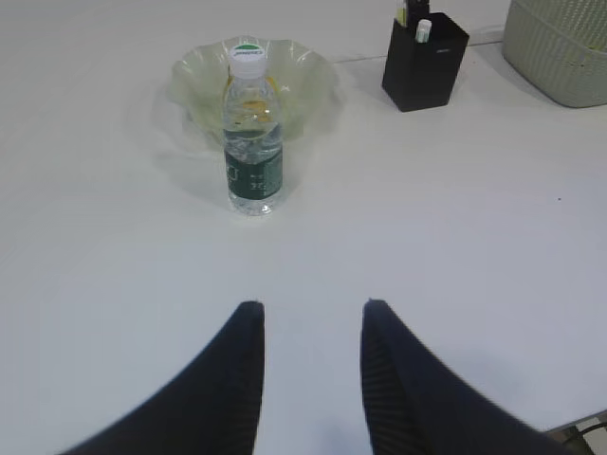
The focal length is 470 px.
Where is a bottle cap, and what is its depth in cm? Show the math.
Pixel: (248, 59)
Endpoints: (229, 61), (266, 61)
Size in the image = 266 - 229 = 37 px
Actual size ≈ 3.1 cm
Distance = focal length · actual size / size in the image = 470 · 3.1 / 37 = 39.4 cm
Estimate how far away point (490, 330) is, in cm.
42.2
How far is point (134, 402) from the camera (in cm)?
36.9
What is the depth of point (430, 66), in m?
0.61
